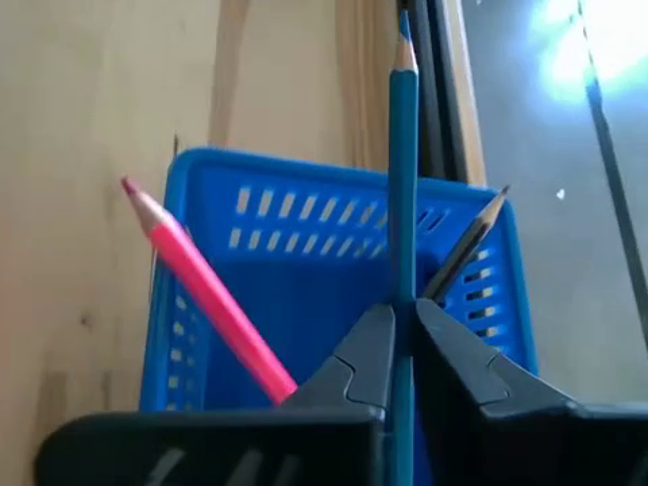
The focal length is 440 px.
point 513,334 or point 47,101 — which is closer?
point 513,334

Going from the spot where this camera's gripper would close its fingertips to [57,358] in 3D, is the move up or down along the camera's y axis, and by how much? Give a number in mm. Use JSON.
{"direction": "down", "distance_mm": 19}

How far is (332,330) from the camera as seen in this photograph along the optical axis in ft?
0.584

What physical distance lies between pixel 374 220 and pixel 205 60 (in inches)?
4.41

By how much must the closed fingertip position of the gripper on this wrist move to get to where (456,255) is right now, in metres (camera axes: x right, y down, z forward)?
(0.023, -0.015, 0.035)

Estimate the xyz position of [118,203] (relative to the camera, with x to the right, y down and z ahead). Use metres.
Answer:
(-0.077, -0.015, 0.173)

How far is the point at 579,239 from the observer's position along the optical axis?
1.373m

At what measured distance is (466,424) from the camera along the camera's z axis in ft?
0.195

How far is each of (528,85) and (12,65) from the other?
169.2 cm

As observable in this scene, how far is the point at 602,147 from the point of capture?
1550 mm

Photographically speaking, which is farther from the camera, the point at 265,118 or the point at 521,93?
the point at 521,93

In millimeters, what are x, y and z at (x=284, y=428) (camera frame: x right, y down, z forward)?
(-3, 15, 35)

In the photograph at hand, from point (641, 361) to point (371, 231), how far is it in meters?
1.552

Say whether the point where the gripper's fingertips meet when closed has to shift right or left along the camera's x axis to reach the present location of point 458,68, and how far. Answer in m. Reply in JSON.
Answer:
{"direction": "right", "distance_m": 0.049}

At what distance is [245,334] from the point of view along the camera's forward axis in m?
0.117

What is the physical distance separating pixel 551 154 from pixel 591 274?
0.437 meters

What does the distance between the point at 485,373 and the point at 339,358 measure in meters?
0.024

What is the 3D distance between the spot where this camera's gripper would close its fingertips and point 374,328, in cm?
2.5

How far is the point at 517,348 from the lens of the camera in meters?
0.141

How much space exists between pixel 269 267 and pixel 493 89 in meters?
1.540

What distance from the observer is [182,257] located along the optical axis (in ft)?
0.362

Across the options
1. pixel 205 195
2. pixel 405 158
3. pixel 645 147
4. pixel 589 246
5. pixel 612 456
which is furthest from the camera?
pixel 645 147

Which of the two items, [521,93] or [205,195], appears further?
[521,93]

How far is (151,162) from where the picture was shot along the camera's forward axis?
18.2 centimetres

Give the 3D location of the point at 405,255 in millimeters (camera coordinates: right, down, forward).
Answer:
(18, 3, 96)

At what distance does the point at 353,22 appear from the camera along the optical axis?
0.236m

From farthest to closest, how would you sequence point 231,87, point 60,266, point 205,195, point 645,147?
point 645,147 → point 231,87 → point 60,266 → point 205,195
